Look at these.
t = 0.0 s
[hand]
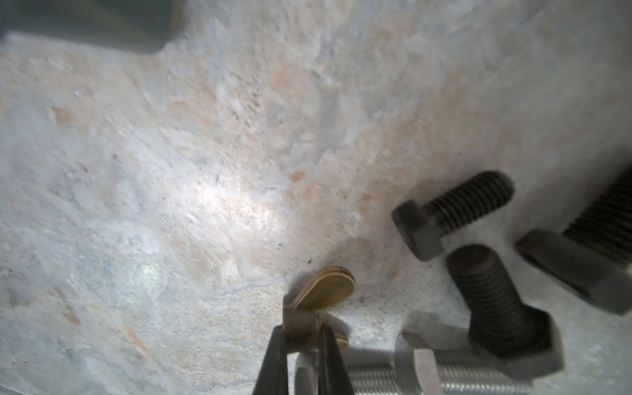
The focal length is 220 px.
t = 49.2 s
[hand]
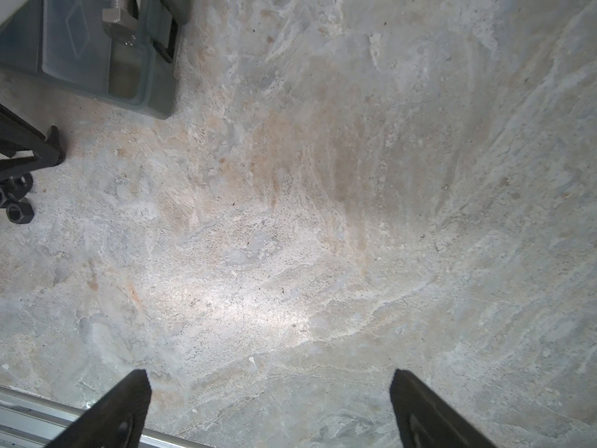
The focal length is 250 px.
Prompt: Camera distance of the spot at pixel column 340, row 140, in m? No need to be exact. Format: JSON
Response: {"estimate_m": 0.21}

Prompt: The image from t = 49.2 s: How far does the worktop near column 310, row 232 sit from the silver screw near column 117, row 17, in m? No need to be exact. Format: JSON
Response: {"estimate_m": 0.21}

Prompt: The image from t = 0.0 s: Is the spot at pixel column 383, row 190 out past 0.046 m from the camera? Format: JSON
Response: {"estimate": true}

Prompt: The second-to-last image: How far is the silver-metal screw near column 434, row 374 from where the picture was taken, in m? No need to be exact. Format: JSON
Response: {"estimate_m": 0.09}

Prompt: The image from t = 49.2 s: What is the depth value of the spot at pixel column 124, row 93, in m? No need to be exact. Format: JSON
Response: {"estimate_m": 0.20}

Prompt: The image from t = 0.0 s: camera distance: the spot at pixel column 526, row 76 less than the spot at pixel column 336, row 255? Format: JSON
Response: {"estimate": true}

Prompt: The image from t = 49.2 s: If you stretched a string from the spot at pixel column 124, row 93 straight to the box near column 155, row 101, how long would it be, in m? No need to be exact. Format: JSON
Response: {"estimate_m": 0.06}

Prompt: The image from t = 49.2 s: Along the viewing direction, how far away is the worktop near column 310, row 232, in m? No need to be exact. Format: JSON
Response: {"estimate_m": 0.22}

